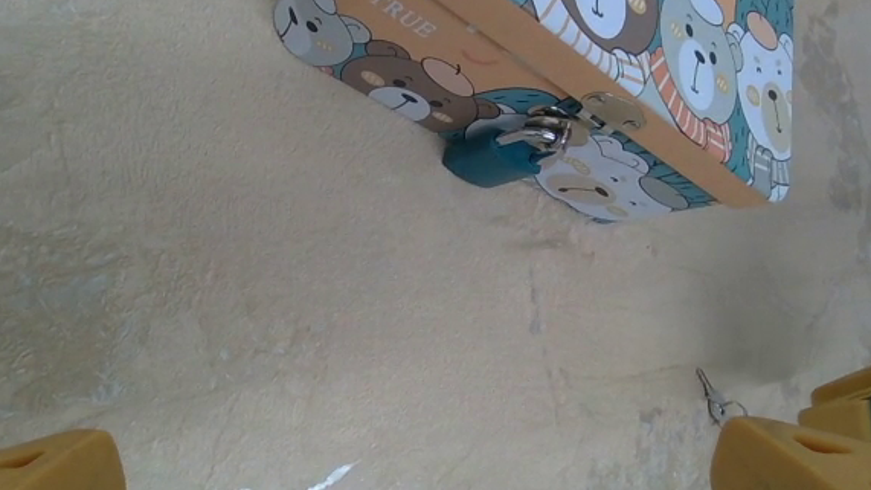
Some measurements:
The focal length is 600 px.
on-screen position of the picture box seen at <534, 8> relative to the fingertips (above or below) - Above.
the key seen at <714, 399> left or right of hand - Right.
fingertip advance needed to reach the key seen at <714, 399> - 165 millimeters.
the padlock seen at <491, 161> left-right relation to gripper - Right.
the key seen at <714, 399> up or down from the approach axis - Down.
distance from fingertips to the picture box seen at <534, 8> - 105 millimeters.
